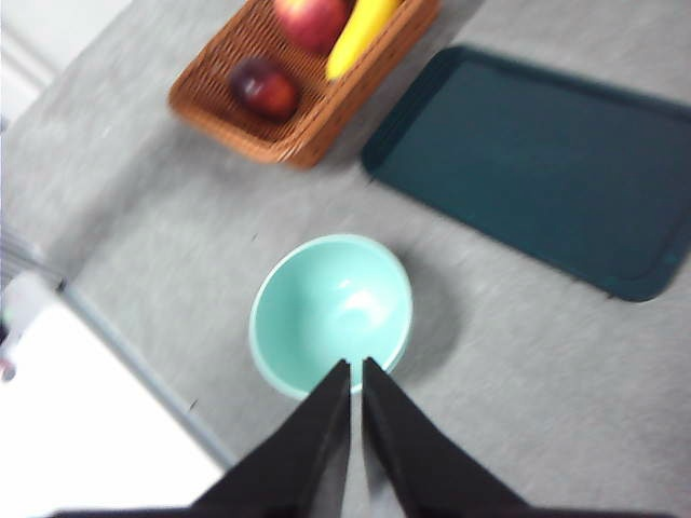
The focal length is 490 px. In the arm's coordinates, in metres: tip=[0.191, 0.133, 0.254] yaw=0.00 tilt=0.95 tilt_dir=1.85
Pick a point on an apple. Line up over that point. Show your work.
Apple: at (313, 23)
Where the gripper would land: (484, 478)
Offset right in the picture: about -0.103 m
Offset up in the picture: about 0.410 m
Picture right, in the arm's axes = (cos(yaw), sin(yaw)) = (cos(0.00), sin(0.00)) = (1.000, 0.000)
Picture up, in the arm's axes = (-sin(yaw), cos(yaw)) = (0.000, 1.000)
Move = offset right * picture right + offset up * picture up = -0.103 * (1.000, 0.000) + 0.410 * (0.000, 1.000) = (-0.103, 0.410) m
Target = tip + move = (0.191, 0.133) + (-0.103, 0.410) = (0.088, 0.543) m
Distance to move = sqrt((-0.103)^2 + 0.410^2) = 0.423 m
Already lined up (within 0.02 m)? 0.423 >= 0.02, so no
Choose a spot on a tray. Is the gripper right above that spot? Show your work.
Tray: at (541, 162)
Where the gripper would land: (484, 478)
Offset right in the picture: about 0.077 m
Offset up in the picture: about 0.228 m
Picture right, in the arm's axes = (cos(yaw), sin(yaw)) = (cos(0.00), sin(0.00)) = (1.000, 0.000)
Picture up, in the arm's axes = (-sin(yaw), cos(yaw)) = (0.000, 1.000)
Move = offset right * picture right + offset up * picture up = 0.077 * (1.000, 0.000) + 0.228 * (0.000, 1.000) = (0.077, 0.228) m
Target = tip + move = (0.191, 0.133) + (0.077, 0.228) = (0.268, 0.361) m
Distance to move = sqrt(0.077^2 + 0.228^2) = 0.241 m
Lined up (within 0.02 m)? 0.241 >= 0.02, so no
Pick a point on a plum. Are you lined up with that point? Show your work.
Plum: at (266, 89)
Where the gripper would land: (484, 478)
Offset right in the picture: about -0.155 m
Offset up in the picture: about 0.346 m
Picture right, in the arm's axes = (cos(yaw), sin(yaw)) = (cos(0.00), sin(0.00)) = (1.000, 0.000)
Picture up, in the arm's axes = (-sin(yaw), cos(yaw)) = (0.000, 1.000)
Move = offset right * picture right + offset up * picture up = -0.155 * (1.000, 0.000) + 0.346 * (0.000, 1.000) = (-0.155, 0.346) m
Target = tip + move = (0.191, 0.133) + (-0.155, 0.346) = (0.036, 0.479) m
Distance to move = sqrt((-0.155)^2 + 0.346^2) = 0.379 m
Lined up (within 0.02 m)? 0.379 >= 0.02, so no
